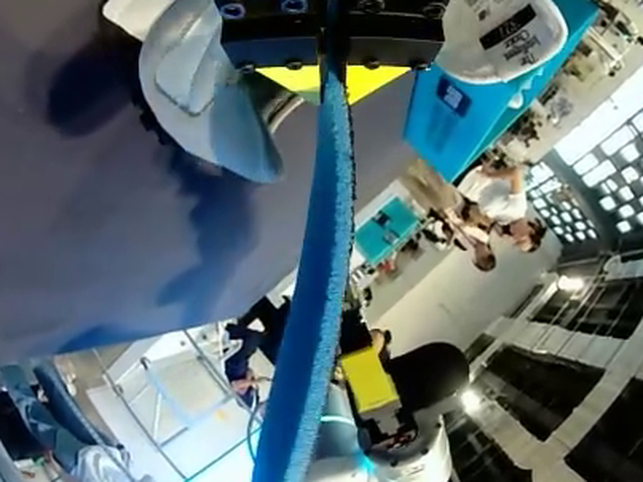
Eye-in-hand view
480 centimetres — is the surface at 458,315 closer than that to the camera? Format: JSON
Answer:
{"estimate": false}
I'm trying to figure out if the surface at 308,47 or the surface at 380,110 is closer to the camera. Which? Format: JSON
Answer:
{"estimate": "surface at 308,47"}
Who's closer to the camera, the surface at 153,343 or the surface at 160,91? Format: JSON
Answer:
{"estimate": "surface at 160,91"}
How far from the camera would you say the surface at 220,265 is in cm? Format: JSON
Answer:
{"estimate_cm": 54.7}
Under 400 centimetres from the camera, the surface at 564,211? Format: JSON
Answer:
{"estimate": false}
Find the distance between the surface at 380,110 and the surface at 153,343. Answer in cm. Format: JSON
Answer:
{"estimate_cm": 289.7}
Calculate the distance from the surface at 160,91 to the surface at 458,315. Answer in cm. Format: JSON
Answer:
{"estimate_cm": 776.4}
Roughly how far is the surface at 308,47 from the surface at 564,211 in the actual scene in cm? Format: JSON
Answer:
{"estimate_cm": 930.2}
